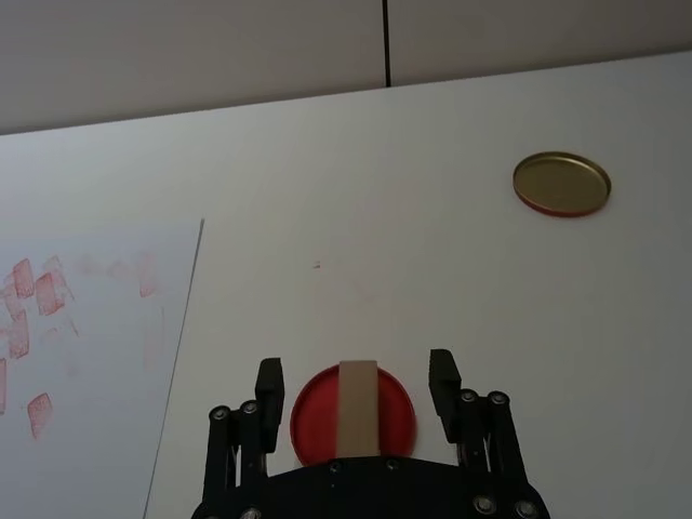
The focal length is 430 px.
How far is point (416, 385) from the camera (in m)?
0.236
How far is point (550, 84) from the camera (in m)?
0.371
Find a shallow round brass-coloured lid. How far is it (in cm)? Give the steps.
Location: (561, 184)
Edge pixels: (513, 184), (610, 184)
Apparent size = 610 - 513 = 97 px
Physical size ≈ 6.6 cm
Distance = focal length · physical size / apparent size = 430 · 6.6 / 97 = 29.3 cm
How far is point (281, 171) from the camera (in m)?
0.349
